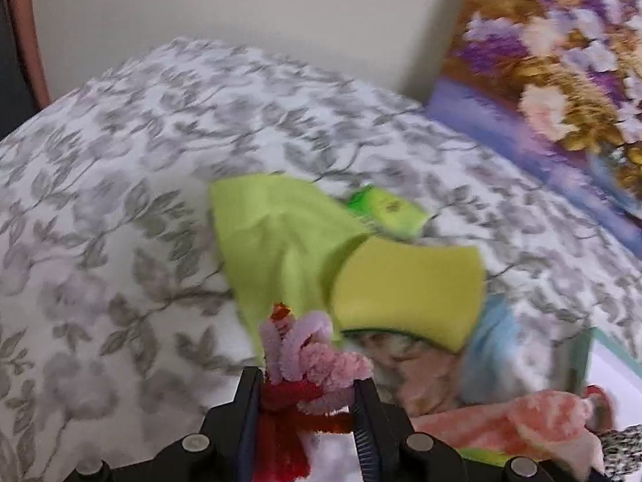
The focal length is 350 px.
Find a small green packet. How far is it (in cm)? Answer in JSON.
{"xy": [387, 208], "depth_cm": 28.9}
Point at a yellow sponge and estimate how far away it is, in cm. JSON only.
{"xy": [410, 283], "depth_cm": 21.8}
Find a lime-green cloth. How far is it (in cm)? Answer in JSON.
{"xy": [275, 237], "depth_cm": 27.6}
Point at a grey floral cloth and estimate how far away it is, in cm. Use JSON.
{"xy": [62, 260], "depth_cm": 26.3}
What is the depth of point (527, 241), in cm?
32.8
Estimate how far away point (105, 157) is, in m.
0.336
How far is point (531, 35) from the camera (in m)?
0.279
